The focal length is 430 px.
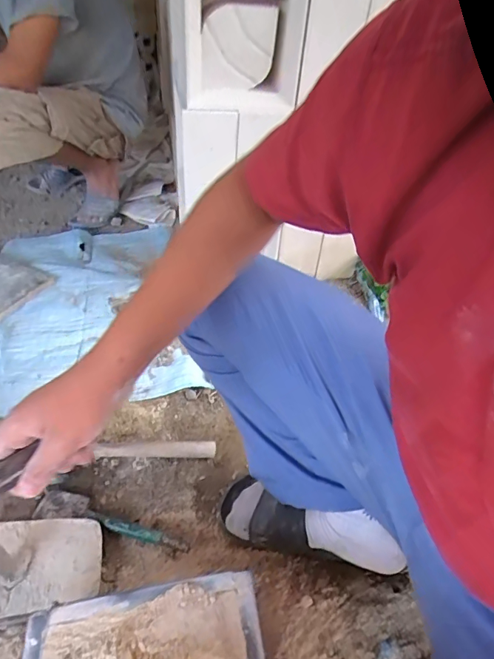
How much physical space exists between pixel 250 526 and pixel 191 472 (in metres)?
0.15

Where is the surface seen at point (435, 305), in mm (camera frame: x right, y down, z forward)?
(106, -14, 242)

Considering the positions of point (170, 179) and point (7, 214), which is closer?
point (7, 214)

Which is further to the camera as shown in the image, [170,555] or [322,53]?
[322,53]

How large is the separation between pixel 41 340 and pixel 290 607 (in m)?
0.68

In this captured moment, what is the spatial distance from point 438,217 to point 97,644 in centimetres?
51.2

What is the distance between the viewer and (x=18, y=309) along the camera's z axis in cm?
96.5

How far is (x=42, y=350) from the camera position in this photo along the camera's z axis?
0.90 metres

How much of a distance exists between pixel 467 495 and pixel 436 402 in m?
0.06

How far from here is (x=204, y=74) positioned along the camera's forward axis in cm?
80.9

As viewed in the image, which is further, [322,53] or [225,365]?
[322,53]

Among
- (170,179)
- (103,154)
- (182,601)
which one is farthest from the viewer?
(170,179)

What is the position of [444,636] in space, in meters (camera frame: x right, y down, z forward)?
(0.171, 0.264, 0.374)

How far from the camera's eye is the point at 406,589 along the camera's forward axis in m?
0.60

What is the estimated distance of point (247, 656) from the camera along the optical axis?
0.45 meters

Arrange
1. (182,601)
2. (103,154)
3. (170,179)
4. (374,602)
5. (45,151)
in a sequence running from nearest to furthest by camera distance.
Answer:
1. (182,601)
2. (374,602)
3. (45,151)
4. (103,154)
5. (170,179)

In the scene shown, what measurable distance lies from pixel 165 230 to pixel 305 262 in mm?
446

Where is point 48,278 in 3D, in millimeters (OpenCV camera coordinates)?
(-472, -122, 1043)

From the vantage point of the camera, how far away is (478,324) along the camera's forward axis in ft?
0.71

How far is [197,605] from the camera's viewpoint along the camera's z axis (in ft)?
1.57

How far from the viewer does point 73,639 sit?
0.46m

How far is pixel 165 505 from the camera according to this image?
2.256 ft
